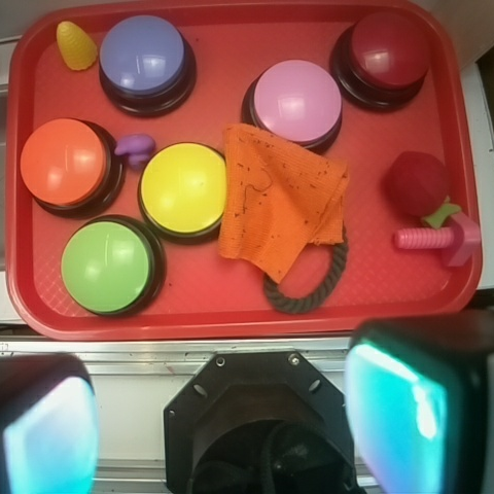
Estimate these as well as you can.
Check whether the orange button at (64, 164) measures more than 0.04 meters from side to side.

yep

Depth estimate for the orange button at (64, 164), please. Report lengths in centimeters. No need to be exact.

26 centimeters

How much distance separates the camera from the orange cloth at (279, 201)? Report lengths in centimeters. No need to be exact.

27 centimeters

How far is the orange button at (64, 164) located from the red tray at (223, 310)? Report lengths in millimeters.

175 millimeters

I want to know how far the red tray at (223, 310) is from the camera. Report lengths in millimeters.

290 millimeters

